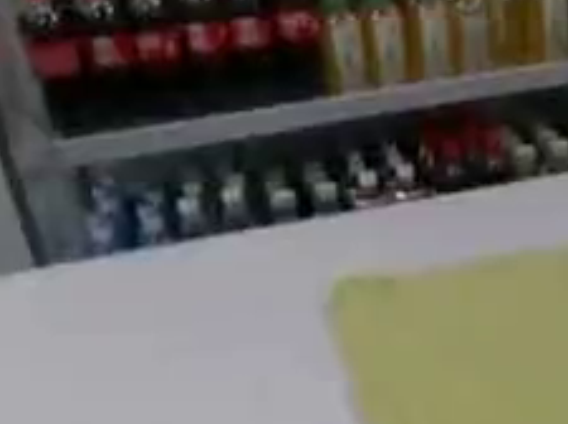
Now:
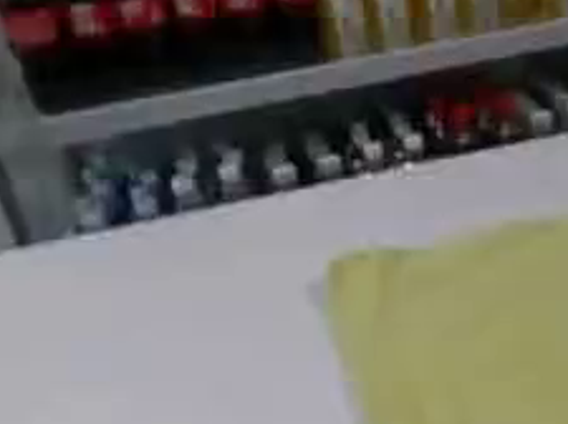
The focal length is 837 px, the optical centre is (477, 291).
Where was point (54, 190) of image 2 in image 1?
[67, 207]
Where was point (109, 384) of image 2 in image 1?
[154, 379]
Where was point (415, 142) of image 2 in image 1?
[406, 172]
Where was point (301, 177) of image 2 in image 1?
[300, 202]
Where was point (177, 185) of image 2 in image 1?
[183, 205]
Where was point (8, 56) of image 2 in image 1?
[32, 83]
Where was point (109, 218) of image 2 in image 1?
[118, 235]
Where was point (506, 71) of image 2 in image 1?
[494, 109]
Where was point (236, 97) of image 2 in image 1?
[242, 126]
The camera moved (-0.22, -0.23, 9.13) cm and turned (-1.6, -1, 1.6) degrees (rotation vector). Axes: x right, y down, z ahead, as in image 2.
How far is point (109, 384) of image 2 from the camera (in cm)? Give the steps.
Same point in image 1: (154, 379)
Lens distortion: small
Corrected for the turn = (154, 379) rotated by (1.6, 1, -1.6) degrees = (174, 364)
Disparity in x = 174 - 109 = 65 px
Pixels from centre = 174 - 477 = -303 px
Depth = (focal length * move right - pixels from centre * move ahead) / disparity = (837 * (-0.22) - (-303) * 9.13) / 65 = (-184.14 - (-2766.39)) / 65 = 2582.25 / 65 = 39.7 cm
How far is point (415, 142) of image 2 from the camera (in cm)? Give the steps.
Same point in image 1: (406, 172)
Lens distortion: small
Corrected for the turn = (406, 172) rotated by (1.6, 1, -1.6) degrees = (417, 150)
Disparity in y = 150 - 142 = 8 px, too small to triangulate
Depth by eye: about 135.7 cm
